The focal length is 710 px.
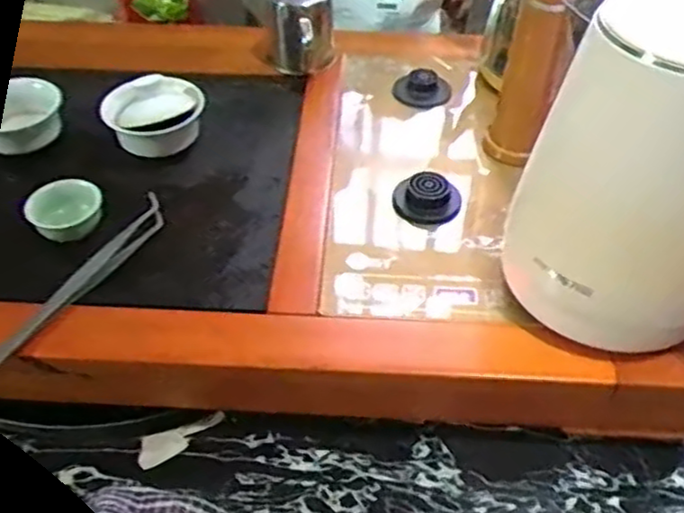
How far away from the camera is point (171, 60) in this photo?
82.4 cm

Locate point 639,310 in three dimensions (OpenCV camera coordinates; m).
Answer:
(0.194, 0.035, 0.465)

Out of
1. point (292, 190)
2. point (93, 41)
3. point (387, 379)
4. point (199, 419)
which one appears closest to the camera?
point (387, 379)

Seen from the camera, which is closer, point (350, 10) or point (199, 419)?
point (199, 419)

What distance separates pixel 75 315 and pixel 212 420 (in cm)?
12.9

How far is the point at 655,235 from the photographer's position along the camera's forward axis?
428 millimetres

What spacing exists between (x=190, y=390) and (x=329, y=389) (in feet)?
0.34

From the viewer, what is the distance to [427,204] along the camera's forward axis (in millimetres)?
603

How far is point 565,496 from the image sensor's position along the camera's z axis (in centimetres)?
49.8

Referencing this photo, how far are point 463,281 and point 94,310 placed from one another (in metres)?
0.28

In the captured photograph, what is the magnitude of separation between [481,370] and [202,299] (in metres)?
0.22

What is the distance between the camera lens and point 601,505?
19.47 inches

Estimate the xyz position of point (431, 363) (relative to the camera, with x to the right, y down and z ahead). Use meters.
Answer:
(0.061, 0.072, 0.483)

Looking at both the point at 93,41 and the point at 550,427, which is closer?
the point at 550,427

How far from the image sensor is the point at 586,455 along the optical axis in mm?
524

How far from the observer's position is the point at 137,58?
0.83 m

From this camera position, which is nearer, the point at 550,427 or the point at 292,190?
the point at 550,427

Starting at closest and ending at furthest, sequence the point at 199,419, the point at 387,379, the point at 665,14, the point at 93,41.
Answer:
the point at 665,14 → the point at 387,379 → the point at 199,419 → the point at 93,41

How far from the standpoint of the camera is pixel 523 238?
0.49 metres

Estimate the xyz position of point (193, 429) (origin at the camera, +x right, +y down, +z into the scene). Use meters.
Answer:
(-0.114, 0.132, 0.546)

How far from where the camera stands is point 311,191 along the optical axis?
23.96 inches

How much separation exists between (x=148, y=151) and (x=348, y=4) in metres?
0.34

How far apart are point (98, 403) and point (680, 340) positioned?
1.377 feet
